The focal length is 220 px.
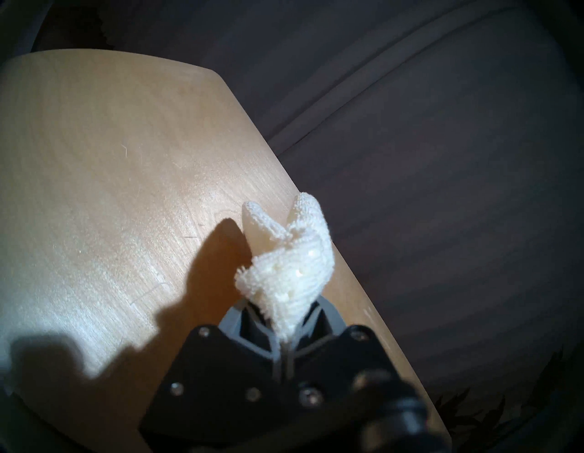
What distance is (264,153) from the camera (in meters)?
0.347

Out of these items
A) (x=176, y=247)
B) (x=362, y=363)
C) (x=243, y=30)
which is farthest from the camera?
(x=243, y=30)

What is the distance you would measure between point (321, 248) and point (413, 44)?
2.860 feet

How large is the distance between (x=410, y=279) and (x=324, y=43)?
38.52 inches

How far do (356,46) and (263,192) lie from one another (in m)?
0.722

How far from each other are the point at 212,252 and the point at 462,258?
98.5 cm

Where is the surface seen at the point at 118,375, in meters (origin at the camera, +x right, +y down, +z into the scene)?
(-0.092, 0.081, 0.098)

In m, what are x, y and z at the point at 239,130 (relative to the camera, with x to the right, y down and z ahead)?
(-0.071, -0.138, 0.315)

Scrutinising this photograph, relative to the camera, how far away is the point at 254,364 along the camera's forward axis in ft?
0.210

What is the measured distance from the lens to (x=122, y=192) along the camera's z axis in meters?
0.147

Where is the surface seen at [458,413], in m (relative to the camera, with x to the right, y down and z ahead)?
(1.093, 1.212, 1.059)

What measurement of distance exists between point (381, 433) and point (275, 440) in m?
0.024

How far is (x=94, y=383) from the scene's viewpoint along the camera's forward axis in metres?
0.086

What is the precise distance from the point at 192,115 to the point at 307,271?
24.0cm

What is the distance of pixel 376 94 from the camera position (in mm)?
715

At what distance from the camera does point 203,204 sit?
0.203m

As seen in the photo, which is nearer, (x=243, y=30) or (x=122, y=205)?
(x=122, y=205)

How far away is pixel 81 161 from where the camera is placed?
0.128 meters

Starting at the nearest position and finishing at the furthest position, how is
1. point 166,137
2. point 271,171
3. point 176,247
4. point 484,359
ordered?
1. point 176,247
2. point 166,137
3. point 271,171
4. point 484,359

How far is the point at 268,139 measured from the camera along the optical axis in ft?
2.952

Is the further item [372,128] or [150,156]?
[372,128]

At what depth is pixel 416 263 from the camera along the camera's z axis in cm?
88.4
